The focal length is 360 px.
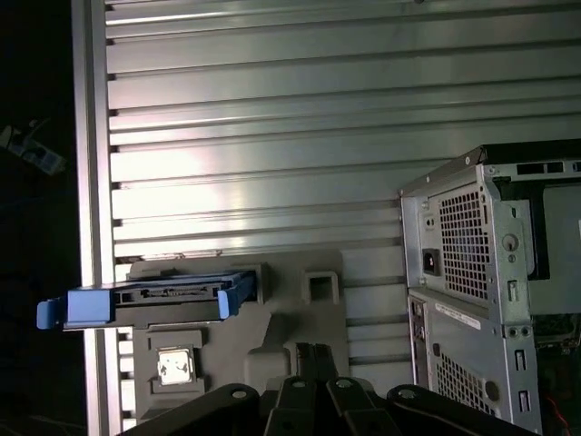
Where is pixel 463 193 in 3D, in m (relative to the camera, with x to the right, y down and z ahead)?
(0.127, -0.021, 0.262)

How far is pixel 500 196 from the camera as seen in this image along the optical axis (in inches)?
7.94

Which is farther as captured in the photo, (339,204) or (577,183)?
(339,204)

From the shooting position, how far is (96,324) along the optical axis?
213mm

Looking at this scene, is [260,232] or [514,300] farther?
[260,232]

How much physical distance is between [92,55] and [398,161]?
0.354 m

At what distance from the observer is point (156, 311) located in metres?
0.218

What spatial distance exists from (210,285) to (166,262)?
17.2 centimetres

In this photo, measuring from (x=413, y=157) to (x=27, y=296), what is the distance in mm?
1318

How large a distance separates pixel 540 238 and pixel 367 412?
17.2cm

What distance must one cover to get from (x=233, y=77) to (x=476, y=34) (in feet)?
0.874

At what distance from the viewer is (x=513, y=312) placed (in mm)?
197

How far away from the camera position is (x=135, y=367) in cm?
36.1

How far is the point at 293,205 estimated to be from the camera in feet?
1.236

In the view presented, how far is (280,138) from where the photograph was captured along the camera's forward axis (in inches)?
14.99

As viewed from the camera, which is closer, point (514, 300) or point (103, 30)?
point (514, 300)

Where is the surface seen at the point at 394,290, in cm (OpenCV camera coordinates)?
(10.7, 6.9, 36.9)

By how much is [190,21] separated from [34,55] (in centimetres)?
119.6

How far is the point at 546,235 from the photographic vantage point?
8.38 inches

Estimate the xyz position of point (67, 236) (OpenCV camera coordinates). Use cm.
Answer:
(-74.3, 4.6, 118.6)

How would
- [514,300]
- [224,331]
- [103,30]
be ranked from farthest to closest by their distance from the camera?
1. [103,30]
2. [224,331]
3. [514,300]

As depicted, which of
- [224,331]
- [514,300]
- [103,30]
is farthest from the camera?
[103,30]

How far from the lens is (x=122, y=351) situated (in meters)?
0.369
